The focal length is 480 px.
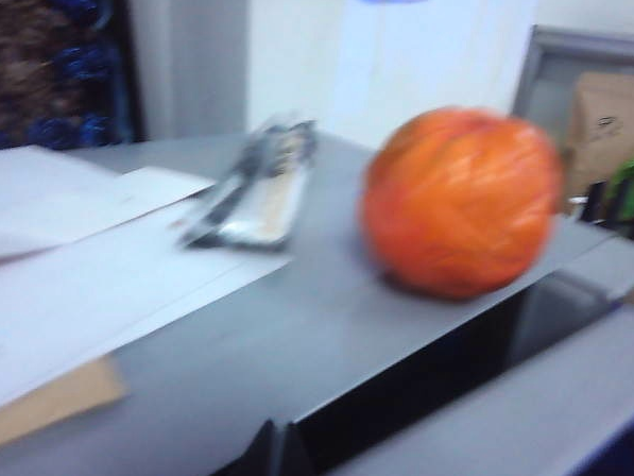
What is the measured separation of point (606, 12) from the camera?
1.305 meters

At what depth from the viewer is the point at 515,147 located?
0.556ft

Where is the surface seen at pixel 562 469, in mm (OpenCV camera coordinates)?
(58, 55, 114)

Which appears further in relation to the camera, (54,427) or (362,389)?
(362,389)

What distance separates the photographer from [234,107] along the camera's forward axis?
572mm

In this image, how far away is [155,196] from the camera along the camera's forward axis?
26.6cm

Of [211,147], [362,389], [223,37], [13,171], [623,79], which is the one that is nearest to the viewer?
[362,389]

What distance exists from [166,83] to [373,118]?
0.292m

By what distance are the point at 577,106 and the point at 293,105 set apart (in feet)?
2.054

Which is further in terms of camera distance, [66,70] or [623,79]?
[623,79]

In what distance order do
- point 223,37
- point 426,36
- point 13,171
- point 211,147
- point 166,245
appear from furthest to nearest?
point 426,36 > point 223,37 > point 211,147 > point 13,171 > point 166,245

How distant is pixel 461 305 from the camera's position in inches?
7.76

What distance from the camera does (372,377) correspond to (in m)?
0.155

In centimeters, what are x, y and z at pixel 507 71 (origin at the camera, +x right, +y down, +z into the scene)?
(34.4, -30.1, 86.9)

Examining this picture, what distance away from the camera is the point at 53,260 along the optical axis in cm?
19.6

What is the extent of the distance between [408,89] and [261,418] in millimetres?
656

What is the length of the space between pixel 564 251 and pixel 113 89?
441 mm

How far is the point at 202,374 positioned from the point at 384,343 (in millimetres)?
63

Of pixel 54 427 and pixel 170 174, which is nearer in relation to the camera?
pixel 54 427

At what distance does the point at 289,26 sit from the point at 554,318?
45.6 cm

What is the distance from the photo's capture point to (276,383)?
0.148 metres

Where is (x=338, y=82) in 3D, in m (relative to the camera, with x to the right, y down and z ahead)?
(0.027, -0.200, 0.620)

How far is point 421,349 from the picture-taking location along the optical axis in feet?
0.562
